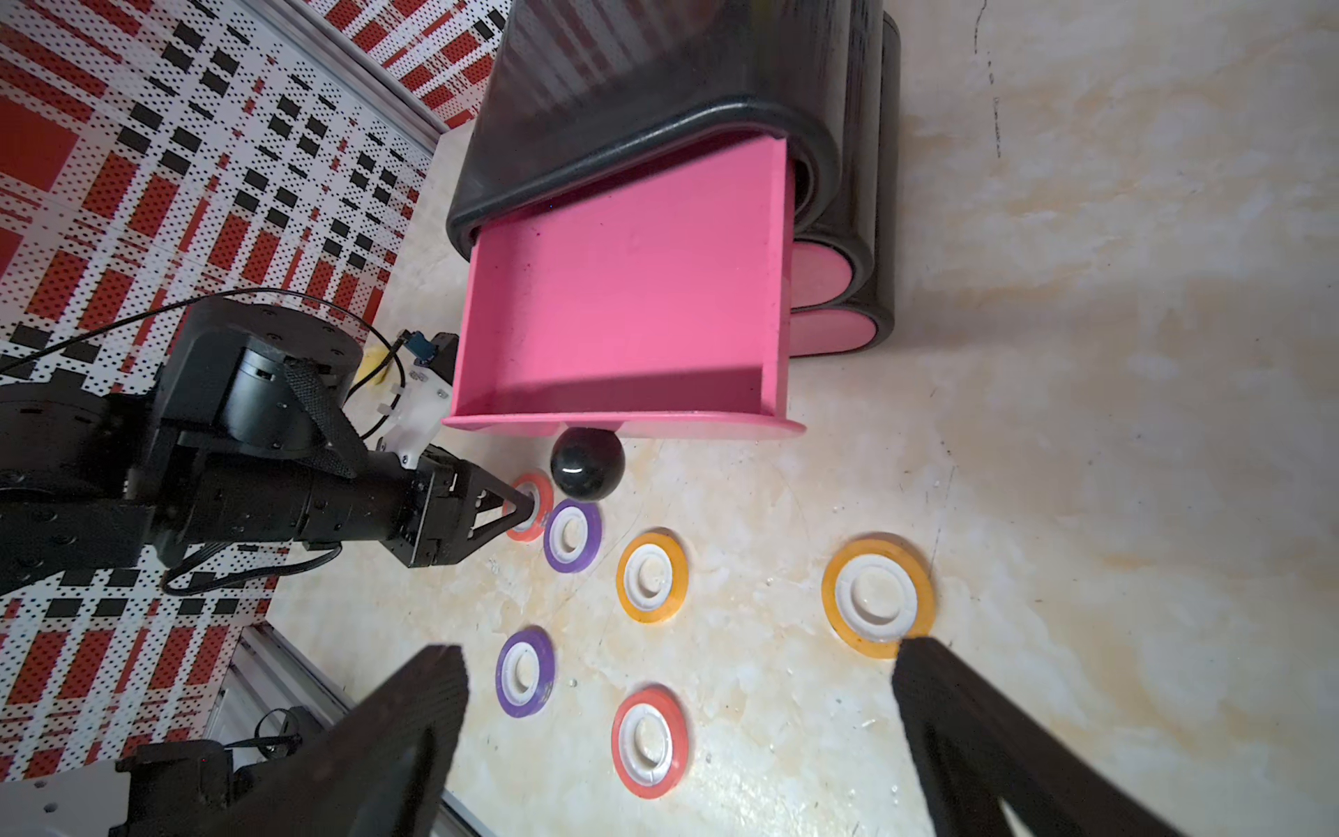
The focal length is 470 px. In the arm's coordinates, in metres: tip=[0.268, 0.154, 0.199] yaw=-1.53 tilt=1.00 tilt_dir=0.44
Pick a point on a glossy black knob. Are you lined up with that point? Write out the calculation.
Glossy black knob: at (588, 460)
Spot straight below the gripper: (867, 657)
Error right in the image ≈ -0.067 m
Error up in the image ≈ 0.069 m
Image right, in the arm's axes = (cos(yaw), sin(yaw)) = (cos(-1.53), sin(-1.53)) = (0.041, -0.999)
Image up, in the arm's axes = (-sin(yaw), cos(yaw)) = (0.999, 0.041)
Move = error right · image right + error up · image up = -0.067 · (0.041, -0.999) + 0.069 · (0.999, 0.041) = (0.066, 0.070) m
Goal = tip + move = (0.268, 0.154) + (0.066, 0.070) = (0.334, 0.224) m
Distance to move = √(0.066² + 0.070²) = 0.096 m
Lined up (within 0.02 m)? 0.096 ≥ 0.02, so no
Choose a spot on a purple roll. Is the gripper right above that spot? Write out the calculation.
Purple roll: at (523, 699)
Spot straight below the gripper: (867, 657)
Error right in the image ≈ -0.251 m
Error up in the image ≈ -0.031 m
Image right, in the arm's axes = (cos(yaw), sin(yaw)) = (cos(-1.53), sin(-1.53)) = (0.041, -0.999)
Image up, in the arm's axes = (-sin(yaw), cos(yaw)) = (0.999, 0.041)
Move = error right · image right + error up · image up = -0.251 · (0.041, -0.999) + (-0.031) · (0.999, 0.041) = (-0.041, 0.249) m
Goal = tip + move = (0.268, 0.154) + (-0.041, 0.249) = (0.227, 0.403) m
Distance to move = √((-0.041)² + 0.249²) = 0.252 m
Lined up (within 0.02 m)? 0.252 ≥ 0.02, so no
